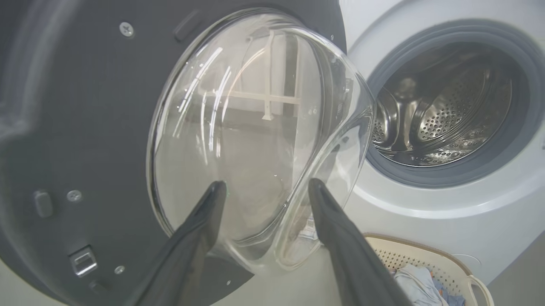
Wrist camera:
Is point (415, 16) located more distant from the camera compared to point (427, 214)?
No.
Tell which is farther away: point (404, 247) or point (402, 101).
That's point (402, 101).
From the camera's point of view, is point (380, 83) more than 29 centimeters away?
Yes.
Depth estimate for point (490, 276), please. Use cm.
Somewhere near 50.5 centimeters.
